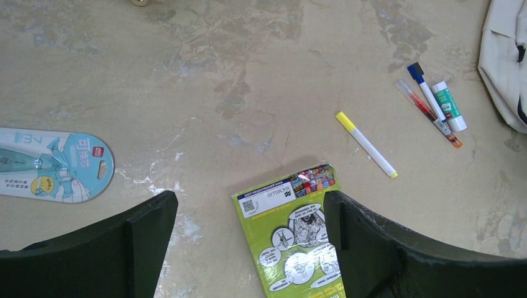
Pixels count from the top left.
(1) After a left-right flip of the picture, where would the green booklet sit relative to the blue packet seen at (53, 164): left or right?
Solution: Left
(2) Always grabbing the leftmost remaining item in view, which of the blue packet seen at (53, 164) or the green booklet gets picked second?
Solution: The green booklet
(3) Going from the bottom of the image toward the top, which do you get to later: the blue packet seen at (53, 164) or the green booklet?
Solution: The blue packet
